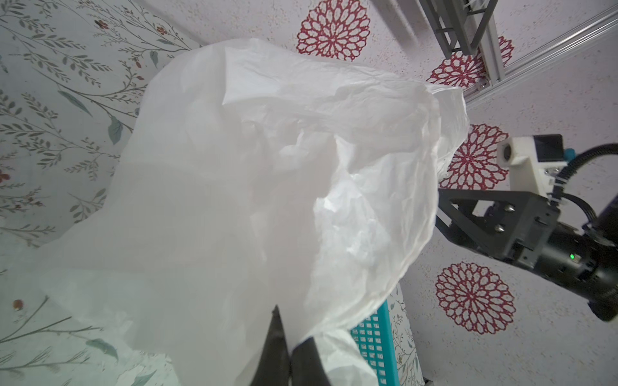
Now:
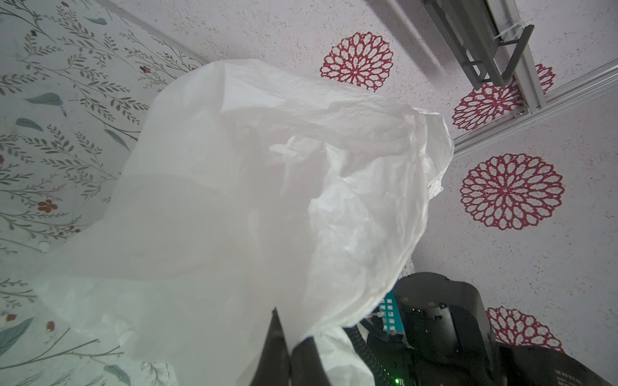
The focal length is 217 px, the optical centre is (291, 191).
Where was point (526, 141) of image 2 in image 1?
[487, 112]
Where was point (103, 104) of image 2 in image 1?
[53, 61]
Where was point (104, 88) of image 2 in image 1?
[52, 42]
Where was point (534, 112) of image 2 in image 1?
[494, 84]
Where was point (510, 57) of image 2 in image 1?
[477, 27]
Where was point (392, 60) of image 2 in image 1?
[369, 27]
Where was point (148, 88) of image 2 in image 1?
[107, 46]
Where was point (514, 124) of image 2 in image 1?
[477, 96]
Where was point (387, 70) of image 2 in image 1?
[364, 39]
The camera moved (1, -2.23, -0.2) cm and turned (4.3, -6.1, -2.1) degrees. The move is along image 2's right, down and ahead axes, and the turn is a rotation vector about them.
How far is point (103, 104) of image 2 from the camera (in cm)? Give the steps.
Match in image 1: (53, 61)
Lens distortion: small, but non-square pixels can throw off triangulation
Depth by eye ≈ 30.9 cm
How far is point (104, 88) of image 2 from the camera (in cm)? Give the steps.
Match in image 1: (52, 42)
Lens distortion: small, but non-square pixels can throw off triangulation
Depth by eye ≈ 31.7 cm
